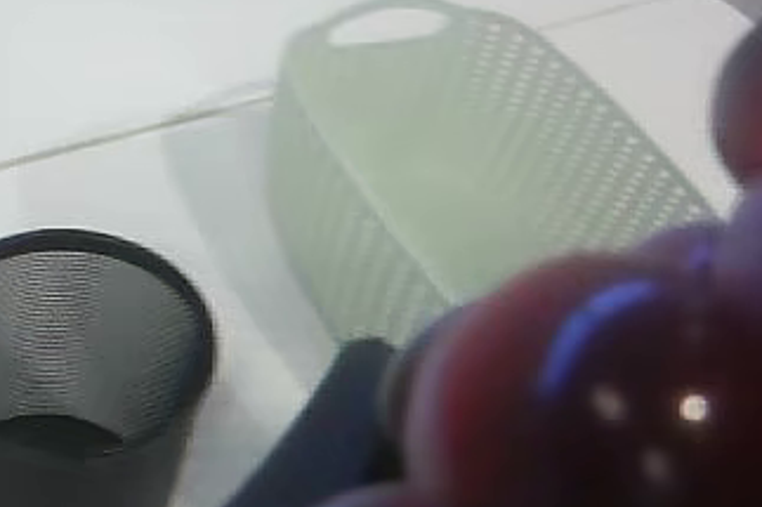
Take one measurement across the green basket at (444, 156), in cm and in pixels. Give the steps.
Physical span ~ 16.4 cm
Opposite edges: (275, 217), (596, 85)
Apparent span = sqrt((596 - 275)**2 + (217 - 85)**2) = 347 px
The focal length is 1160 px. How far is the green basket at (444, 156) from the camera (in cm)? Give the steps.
Depth = focal length * physical span / apparent span = 1160 * 16.4 / 347 = 54.8 cm
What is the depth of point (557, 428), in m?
0.071
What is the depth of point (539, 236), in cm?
58.1
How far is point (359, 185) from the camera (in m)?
0.438
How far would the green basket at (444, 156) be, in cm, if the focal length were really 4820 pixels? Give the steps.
Depth = focal length * physical span / apparent span = 4820 * 16.4 / 347 = 227.8 cm
